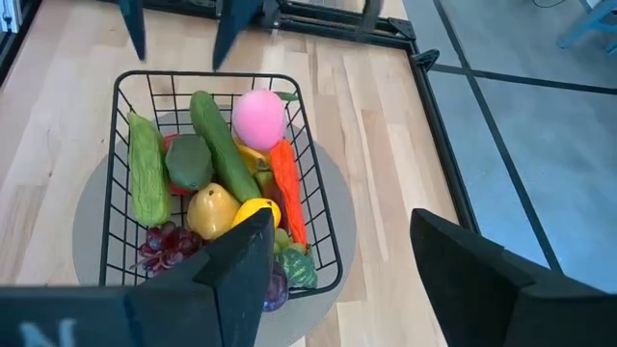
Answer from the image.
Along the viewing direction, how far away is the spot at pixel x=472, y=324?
0.074 m
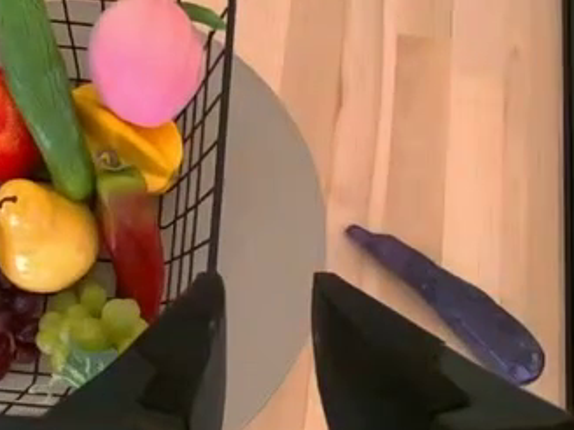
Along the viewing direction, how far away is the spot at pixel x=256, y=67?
0.471 m
